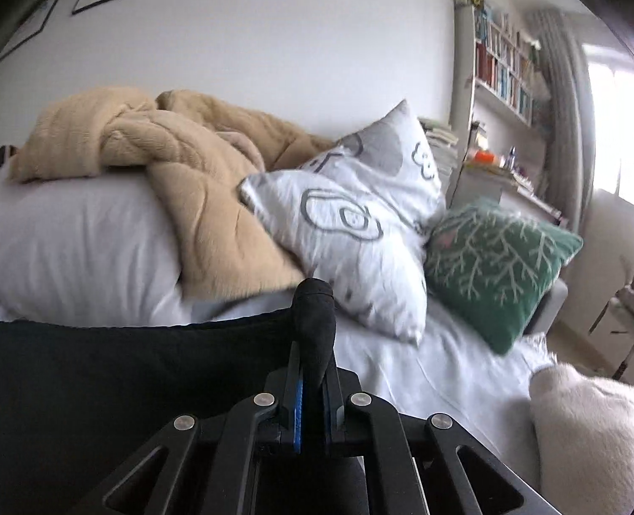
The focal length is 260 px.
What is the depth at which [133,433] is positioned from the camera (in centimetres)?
12.1

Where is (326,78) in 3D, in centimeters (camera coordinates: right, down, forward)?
(3.6, -64.6, 76.8)

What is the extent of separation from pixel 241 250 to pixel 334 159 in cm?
34.5

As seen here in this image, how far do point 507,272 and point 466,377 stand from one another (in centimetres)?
23.5

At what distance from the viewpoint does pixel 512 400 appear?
246 millimetres

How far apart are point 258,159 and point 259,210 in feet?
0.454

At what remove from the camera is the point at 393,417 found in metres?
0.062

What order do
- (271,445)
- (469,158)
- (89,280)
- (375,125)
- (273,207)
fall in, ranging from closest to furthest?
(271,445), (89,280), (273,207), (375,125), (469,158)

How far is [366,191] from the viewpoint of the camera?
1.786 ft

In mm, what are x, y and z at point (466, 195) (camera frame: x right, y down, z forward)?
(661, -286, 992)

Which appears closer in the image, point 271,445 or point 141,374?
point 271,445

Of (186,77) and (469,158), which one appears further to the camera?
(469,158)

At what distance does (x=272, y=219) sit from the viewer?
0.368 metres

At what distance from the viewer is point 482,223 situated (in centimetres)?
51.1

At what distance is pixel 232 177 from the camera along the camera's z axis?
350mm

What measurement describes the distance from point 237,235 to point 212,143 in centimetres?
15.4

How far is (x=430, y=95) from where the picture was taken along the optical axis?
0.888m

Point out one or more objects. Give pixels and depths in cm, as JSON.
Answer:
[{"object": "patterned white pillow", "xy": [353, 221], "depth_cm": 40.2}, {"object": "green cushion", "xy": [497, 268], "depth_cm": 42.5}, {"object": "tan fleece blanket", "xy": [164, 154], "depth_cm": 28.5}]
